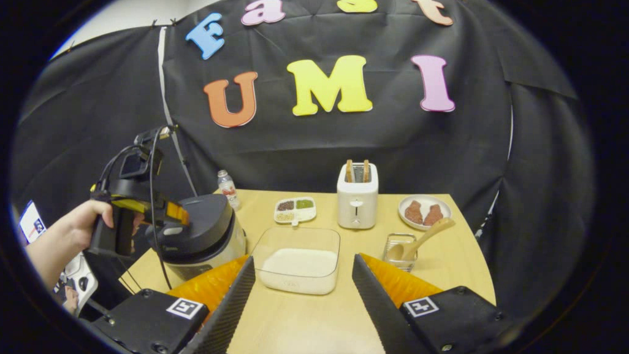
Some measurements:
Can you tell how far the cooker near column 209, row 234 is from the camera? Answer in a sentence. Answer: The cooker near column 209, row 234 is at a depth of 14.3 in.
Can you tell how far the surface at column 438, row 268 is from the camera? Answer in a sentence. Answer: The surface at column 438, row 268 is at a depth of 15.9 in.
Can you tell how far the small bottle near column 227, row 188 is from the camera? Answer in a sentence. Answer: The small bottle near column 227, row 188 is at a depth of 29.8 in.
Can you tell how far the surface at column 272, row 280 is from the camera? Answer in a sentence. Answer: The surface at column 272, row 280 is at a depth of 16.0 in.
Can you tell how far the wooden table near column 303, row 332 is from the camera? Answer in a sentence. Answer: The wooden table near column 303, row 332 is at a depth of 11.6 in.
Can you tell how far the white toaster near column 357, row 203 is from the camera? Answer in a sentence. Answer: The white toaster near column 357, row 203 is at a depth of 22.8 in.
